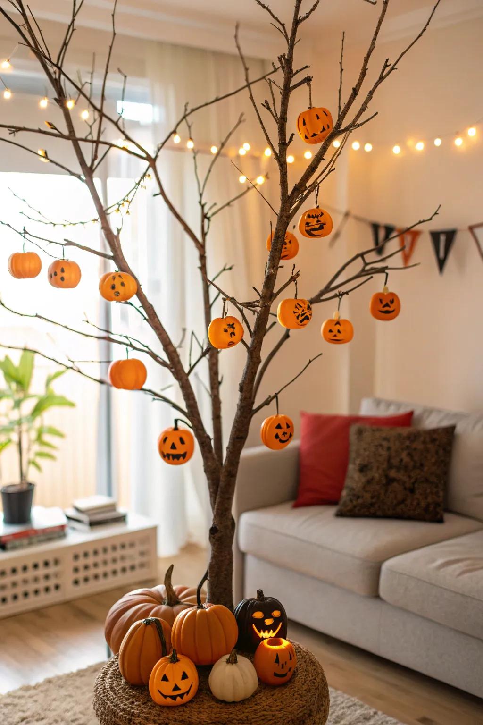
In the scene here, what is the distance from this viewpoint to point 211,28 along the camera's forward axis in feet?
12.0

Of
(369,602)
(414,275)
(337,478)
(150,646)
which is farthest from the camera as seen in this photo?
(414,275)

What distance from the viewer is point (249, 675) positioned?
168 cm

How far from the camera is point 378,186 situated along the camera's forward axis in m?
4.06

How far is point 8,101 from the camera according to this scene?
3.38 meters

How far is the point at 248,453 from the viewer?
325 cm

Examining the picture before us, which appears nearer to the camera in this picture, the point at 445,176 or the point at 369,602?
the point at 369,602

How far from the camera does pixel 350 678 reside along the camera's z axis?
2633 millimetres

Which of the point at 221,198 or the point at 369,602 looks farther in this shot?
the point at 221,198

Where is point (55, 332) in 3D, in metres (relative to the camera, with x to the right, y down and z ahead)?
(-0.98, -0.16, 4.01)

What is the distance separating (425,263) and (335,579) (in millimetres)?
1755

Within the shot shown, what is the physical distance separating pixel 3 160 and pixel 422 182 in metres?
2.01

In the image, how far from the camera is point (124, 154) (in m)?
3.74

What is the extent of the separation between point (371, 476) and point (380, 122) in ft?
6.44

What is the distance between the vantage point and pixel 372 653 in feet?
9.14

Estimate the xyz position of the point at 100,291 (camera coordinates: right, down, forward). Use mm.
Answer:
(-331, -166, 1786)

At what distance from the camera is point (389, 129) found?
12.9 ft

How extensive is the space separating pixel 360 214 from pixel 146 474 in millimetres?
1781

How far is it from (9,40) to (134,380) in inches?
82.2

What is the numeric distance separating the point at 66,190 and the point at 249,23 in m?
1.21

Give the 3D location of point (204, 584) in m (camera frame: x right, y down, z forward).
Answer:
(-0.19, 1.14, 3.92)

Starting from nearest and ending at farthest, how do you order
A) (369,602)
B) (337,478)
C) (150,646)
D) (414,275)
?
1. (150,646)
2. (369,602)
3. (337,478)
4. (414,275)

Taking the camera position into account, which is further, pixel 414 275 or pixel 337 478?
pixel 414 275
